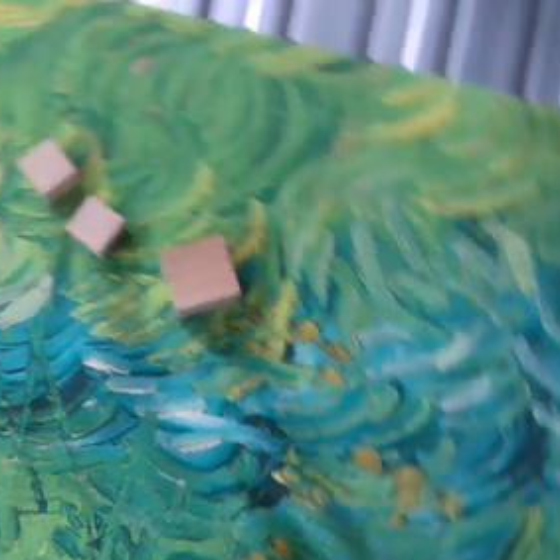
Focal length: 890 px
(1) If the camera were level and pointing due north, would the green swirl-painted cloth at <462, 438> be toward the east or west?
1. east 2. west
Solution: 1
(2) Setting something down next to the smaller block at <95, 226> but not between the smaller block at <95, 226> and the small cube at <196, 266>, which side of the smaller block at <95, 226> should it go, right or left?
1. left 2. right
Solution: 1
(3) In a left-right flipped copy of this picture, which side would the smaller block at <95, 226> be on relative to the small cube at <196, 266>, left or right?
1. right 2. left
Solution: 1
